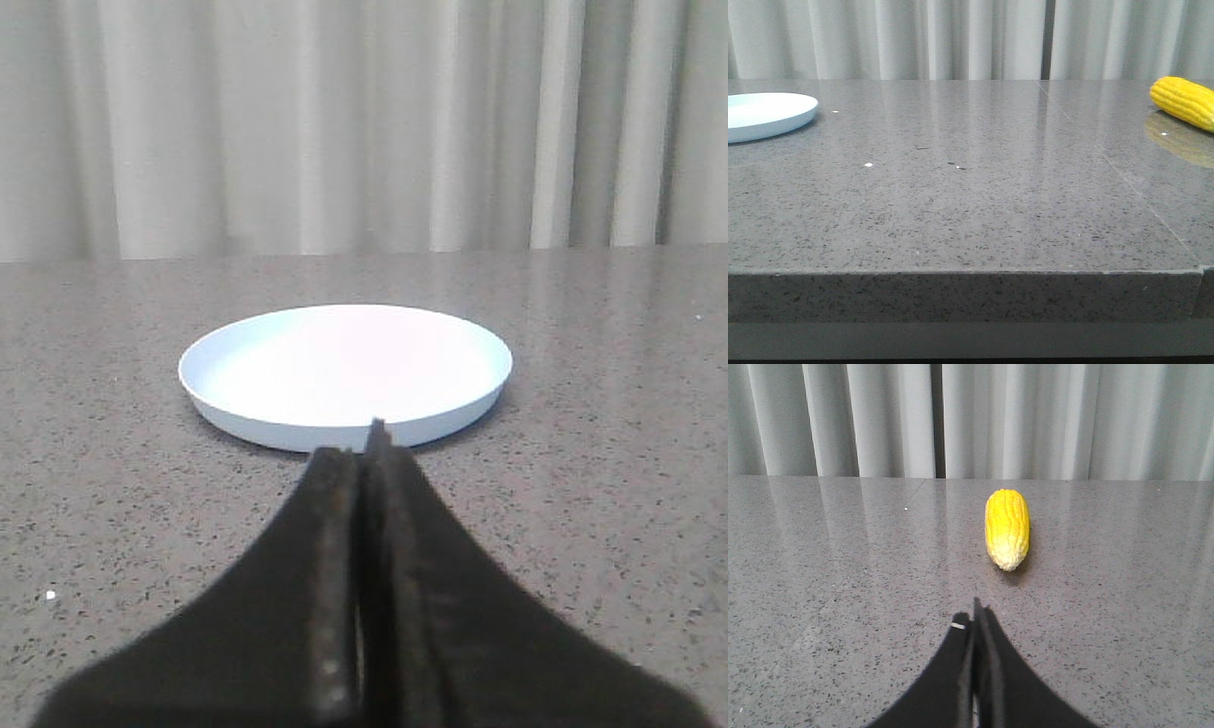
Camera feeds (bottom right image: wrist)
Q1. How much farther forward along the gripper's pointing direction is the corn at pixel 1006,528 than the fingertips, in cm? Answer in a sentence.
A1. The approach-axis offset between the TCP and the corn at pixel 1006,528 is 24.8 cm.

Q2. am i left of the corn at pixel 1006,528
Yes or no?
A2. yes

